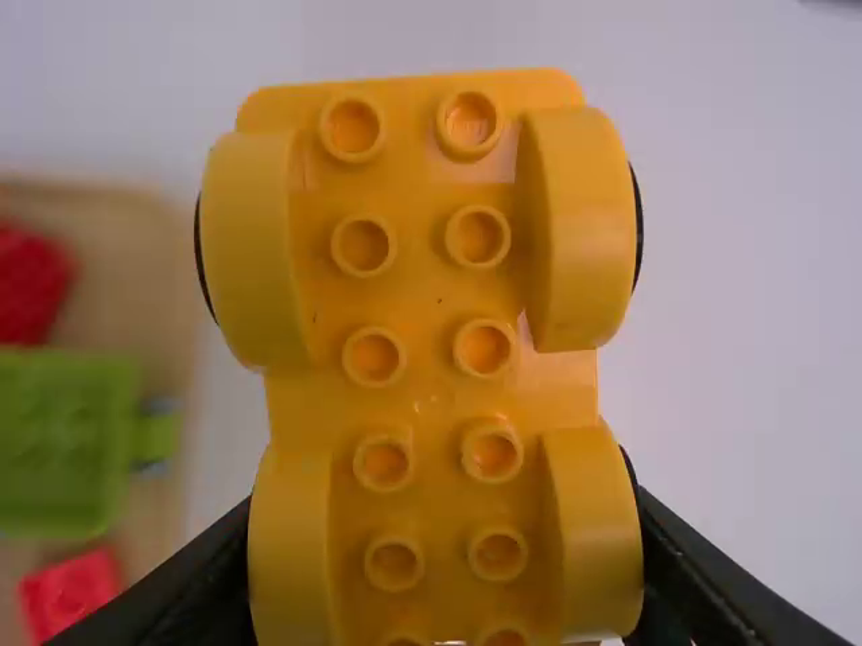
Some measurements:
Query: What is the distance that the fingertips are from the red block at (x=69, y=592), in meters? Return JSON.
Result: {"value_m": 0.202}
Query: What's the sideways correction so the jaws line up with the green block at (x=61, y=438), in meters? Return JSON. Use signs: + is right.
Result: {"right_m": -0.143}
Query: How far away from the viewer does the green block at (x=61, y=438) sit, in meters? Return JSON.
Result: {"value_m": 0.195}
